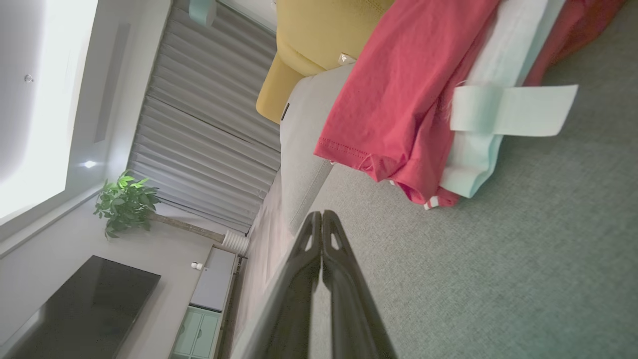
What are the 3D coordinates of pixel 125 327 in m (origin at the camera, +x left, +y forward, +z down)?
(1.737, 2.130, 1.151)

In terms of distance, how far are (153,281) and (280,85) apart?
256.3 centimetres

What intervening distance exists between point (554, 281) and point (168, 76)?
4201 millimetres

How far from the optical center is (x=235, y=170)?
12.926ft

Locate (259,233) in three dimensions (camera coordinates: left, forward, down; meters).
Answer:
(0.790, 3.242, 0.456)

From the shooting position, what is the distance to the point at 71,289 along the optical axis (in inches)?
84.24

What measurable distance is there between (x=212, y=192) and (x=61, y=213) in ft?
6.01

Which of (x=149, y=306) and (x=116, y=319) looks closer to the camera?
(x=116, y=319)

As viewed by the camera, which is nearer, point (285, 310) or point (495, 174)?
point (285, 310)

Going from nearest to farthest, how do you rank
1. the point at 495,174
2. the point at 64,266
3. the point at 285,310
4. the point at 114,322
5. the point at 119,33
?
the point at 285,310, the point at 495,174, the point at 114,322, the point at 64,266, the point at 119,33

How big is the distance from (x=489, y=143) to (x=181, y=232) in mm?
4087

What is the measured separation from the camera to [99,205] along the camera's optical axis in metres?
2.99

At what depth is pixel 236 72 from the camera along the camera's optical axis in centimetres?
337.4

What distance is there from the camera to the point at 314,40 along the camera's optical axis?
0.94m

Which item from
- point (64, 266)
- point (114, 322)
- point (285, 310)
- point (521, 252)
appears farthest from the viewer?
point (64, 266)

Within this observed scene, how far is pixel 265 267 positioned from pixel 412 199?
221.3 centimetres

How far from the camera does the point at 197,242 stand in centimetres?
358.7

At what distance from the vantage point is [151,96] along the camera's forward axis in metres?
3.35

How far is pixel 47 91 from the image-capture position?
2315 mm

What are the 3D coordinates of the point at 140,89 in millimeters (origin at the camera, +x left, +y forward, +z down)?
(2408, 3240, -1473)

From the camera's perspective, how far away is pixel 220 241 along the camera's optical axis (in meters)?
3.57

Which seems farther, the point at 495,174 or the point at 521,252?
the point at 495,174

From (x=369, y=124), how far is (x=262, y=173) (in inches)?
155.60
